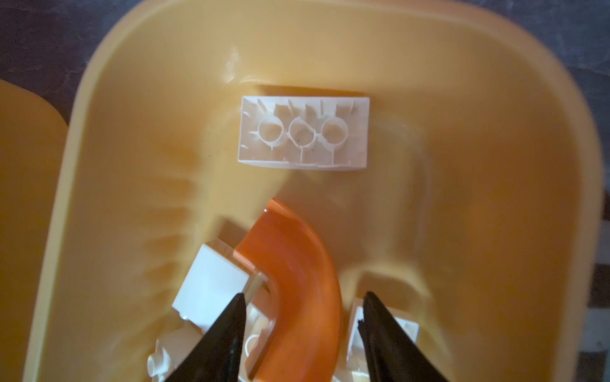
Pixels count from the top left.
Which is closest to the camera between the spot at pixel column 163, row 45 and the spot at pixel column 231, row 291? spot at pixel column 163, row 45
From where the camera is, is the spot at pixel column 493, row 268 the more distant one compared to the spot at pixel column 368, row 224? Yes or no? No.
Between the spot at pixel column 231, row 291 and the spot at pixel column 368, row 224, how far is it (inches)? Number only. 3.3
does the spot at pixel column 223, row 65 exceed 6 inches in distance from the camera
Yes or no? No.
